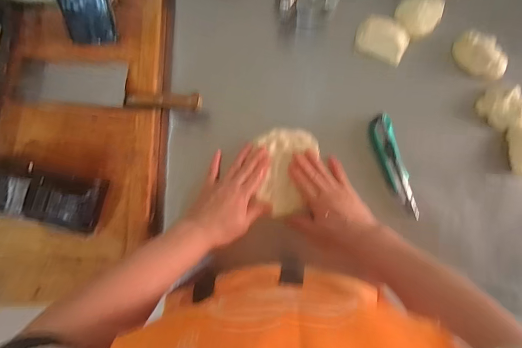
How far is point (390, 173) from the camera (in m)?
0.525
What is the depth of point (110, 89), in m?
0.482
